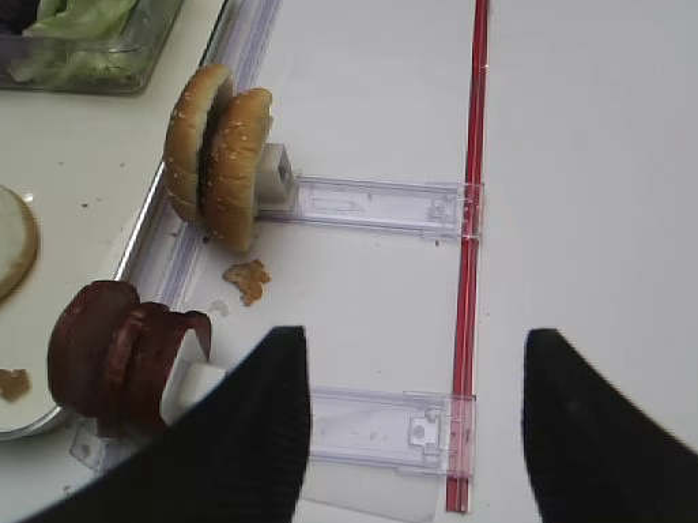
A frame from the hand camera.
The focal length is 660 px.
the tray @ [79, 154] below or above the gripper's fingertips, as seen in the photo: above
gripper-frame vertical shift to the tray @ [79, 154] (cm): 6.4 down
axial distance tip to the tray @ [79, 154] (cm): 30.0
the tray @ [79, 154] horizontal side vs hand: left
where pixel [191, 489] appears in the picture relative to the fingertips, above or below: below
